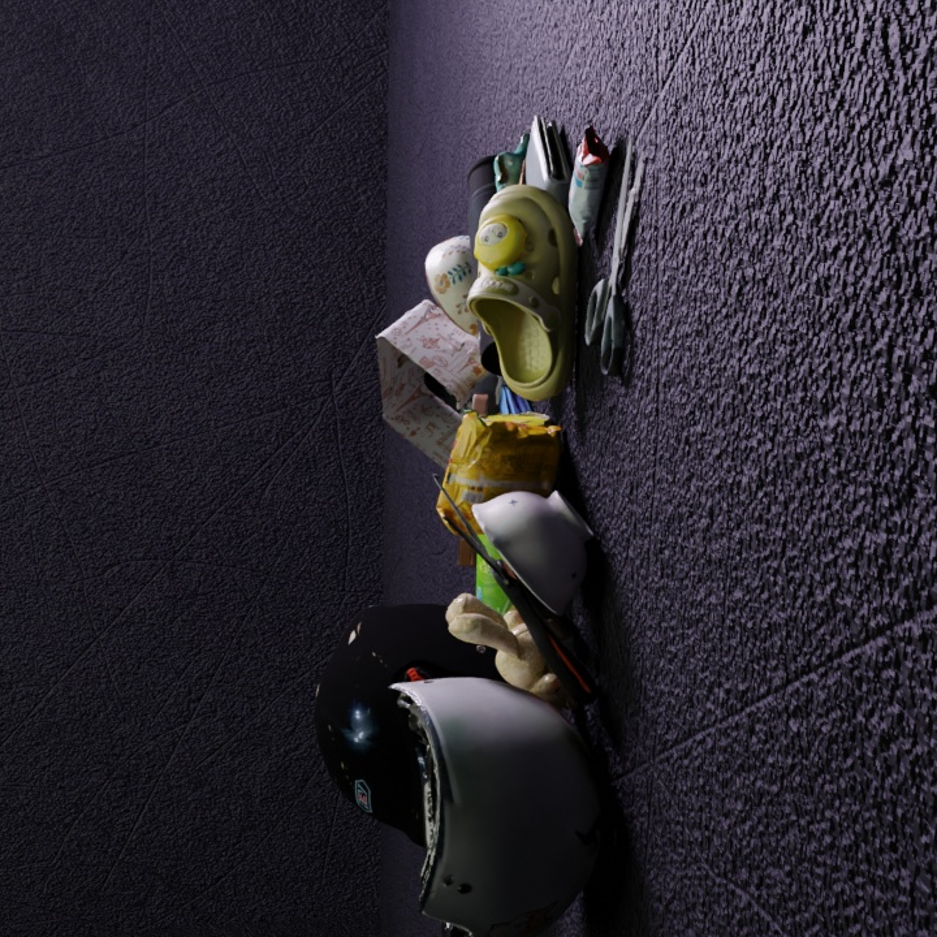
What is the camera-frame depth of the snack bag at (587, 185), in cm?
95.2
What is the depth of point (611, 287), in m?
0.892
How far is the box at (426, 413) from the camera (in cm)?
134.8
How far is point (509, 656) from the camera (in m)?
0.999
